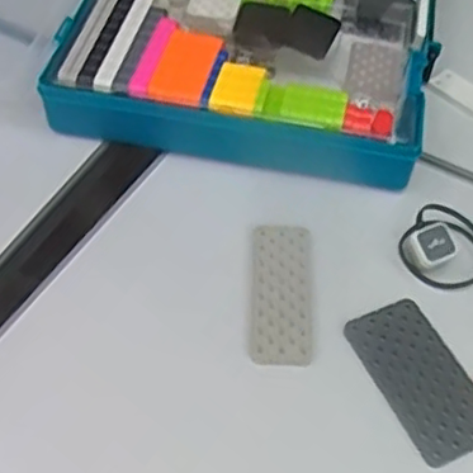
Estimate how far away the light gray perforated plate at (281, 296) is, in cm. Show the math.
Edges: (281, 225), (280, 366)
Real size ≈ 8.7 cm
Size in the image = sqrt((281 - 280)^2 + (366 - 225)^2) = 141 px
Focal length ≈ 760 px
Distance from the camera = focal length * real size / size in the image = 760 * 8.7 / 141 = 46.9 cm
